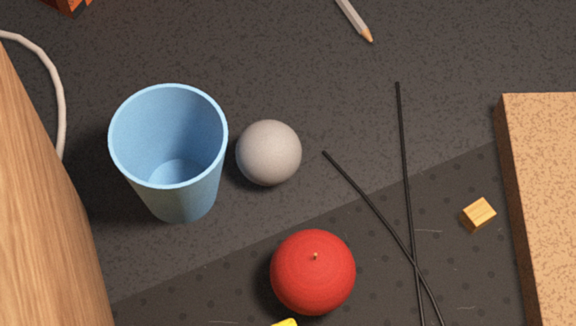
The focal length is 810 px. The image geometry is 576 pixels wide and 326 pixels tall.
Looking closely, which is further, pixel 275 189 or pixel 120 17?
pixel 120 17

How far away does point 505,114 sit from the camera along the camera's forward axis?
2.329 feet

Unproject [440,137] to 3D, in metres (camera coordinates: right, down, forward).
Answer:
(0.138, -0.023, 0.737)

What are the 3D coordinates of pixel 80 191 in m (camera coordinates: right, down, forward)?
(-0.180, 0.024, 0.705)

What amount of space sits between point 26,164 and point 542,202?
1.388 feet

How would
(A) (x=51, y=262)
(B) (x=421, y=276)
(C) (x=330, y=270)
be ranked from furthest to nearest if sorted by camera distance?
(B) (x=421, y=276), (C) (x=330, y=270), (A) (x=51, y=262)

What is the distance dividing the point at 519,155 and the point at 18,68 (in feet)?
1.509

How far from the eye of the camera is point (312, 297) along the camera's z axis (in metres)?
0.614

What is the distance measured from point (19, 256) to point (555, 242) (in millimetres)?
445

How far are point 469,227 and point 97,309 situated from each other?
317 millimetres

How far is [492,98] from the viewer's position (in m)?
0.757

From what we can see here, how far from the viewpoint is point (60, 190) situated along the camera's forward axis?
55.4cm

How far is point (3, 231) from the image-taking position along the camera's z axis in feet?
1.207

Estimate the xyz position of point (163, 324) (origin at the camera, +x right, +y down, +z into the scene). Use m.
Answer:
(-0.100, 0.130, 0.654)

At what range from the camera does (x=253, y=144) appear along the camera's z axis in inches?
26.34

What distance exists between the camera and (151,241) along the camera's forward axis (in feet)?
2.251

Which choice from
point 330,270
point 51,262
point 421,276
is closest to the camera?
point 51,262

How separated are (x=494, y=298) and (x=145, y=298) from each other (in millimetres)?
287

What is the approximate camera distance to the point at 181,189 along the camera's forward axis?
60.3 centimetres

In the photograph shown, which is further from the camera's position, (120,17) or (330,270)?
(120,17)

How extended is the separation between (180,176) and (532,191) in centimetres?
29.9

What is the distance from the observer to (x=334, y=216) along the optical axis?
70.0cm
